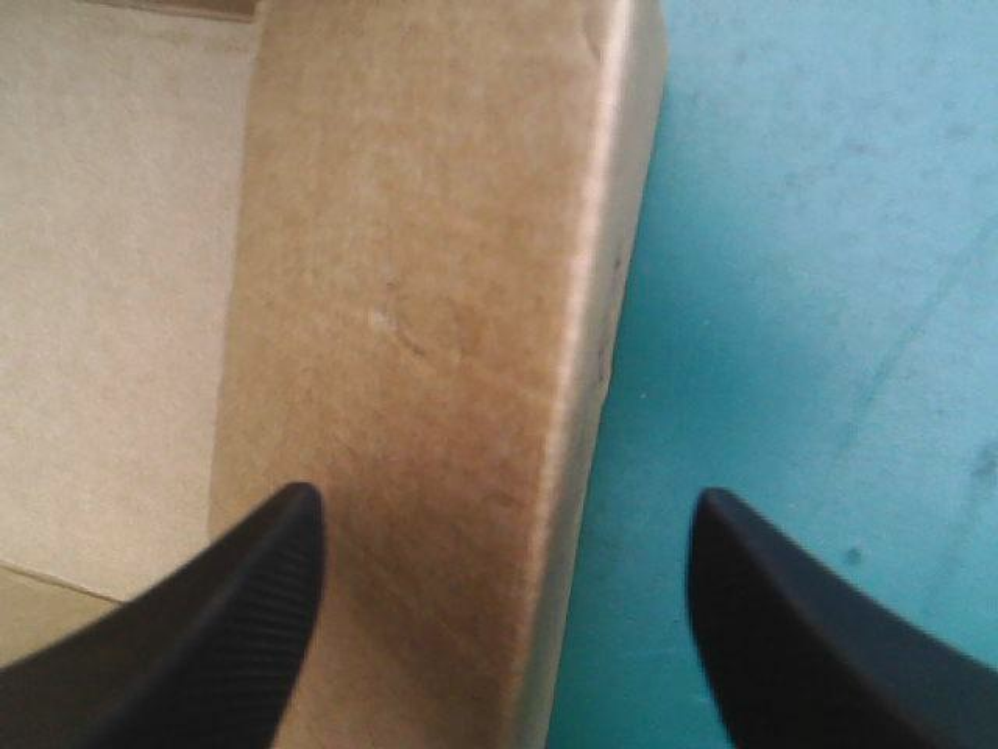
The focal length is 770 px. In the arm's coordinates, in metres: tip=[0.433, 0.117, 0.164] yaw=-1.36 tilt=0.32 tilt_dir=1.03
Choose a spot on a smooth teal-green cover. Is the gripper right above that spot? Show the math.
Smooth teal-green cover: at (808, 339)
Going straight down, the gripper lands at: (576, 417)
Gap right in the image ≈ 0.055 m
Gap up in the image ≈ 0.024 m
Image right, in the arm's axes = (cos(yaw), sin(yaw)) = (cos(-1.36), sin(-1.36)) = (0.209, -0.978)
Image up, in the arm's axes = (-sin(yaw), cos(yaw)) = (0.978, 0.209)
Move = gap right * image right + gap up * image up = 0.055 * (0.209, -0.978) + 0.024 * (0.978, 0.209) = (0.035, -0.049) m
Target = tip + move = (0.433, 0.117) + (0.035, -0.049) = (0.468, 0.068) m
Distance to move = sqrt(0.035^2 + (-0.049)^2) = 0.060 m
Lined up (within 0.02 m)? 0.060 >= 0.02, so no
